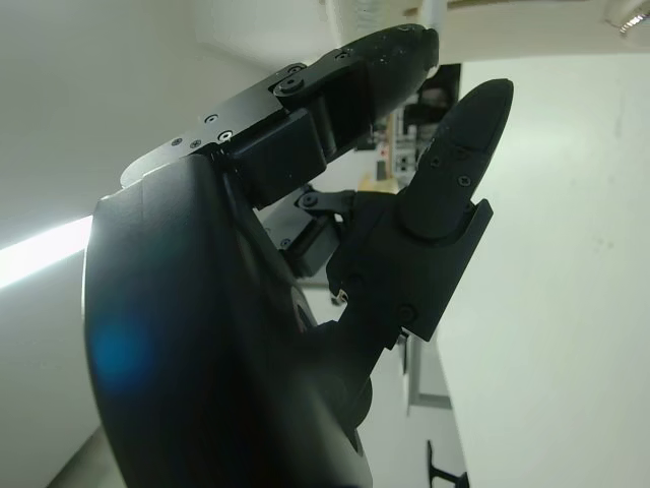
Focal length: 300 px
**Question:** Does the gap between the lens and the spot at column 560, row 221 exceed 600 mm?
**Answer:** No

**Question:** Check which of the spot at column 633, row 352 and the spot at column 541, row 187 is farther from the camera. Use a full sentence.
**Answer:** Between the spot at column 633, row 352 and the spot at column 541, row 187, the greater distance from the camera belongs to the spot at column 541, row 187.

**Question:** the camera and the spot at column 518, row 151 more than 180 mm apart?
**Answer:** Yes

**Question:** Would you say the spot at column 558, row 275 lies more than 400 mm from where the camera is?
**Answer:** No

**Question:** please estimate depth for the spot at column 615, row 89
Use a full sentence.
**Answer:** The camera sees the spot at column 615, row 89 at a depth of 175 mm.

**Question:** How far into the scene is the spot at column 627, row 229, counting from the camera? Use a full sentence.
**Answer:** Seen from the camera, the spot at column 627, row 229 lies at a depth of 172 mm.

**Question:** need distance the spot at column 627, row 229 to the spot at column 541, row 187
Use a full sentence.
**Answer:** The 3D distance between the spot at column 627, row 229 and the spot at column 541, row 187 comes to 107 mm.

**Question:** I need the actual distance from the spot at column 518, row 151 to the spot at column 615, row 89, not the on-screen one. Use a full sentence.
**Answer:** The spot at column 518, row 151 and the spot at column 615, row 89 sit about 142 mm from each other.

